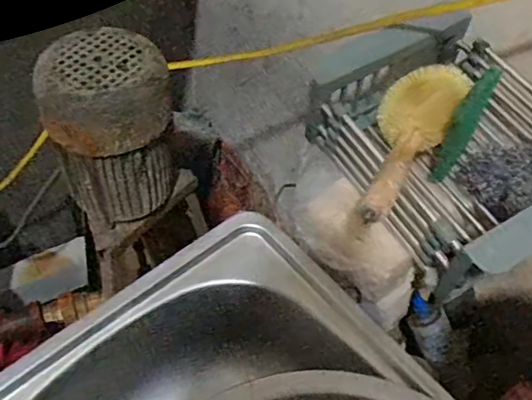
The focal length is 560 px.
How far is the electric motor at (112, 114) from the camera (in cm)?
66.0
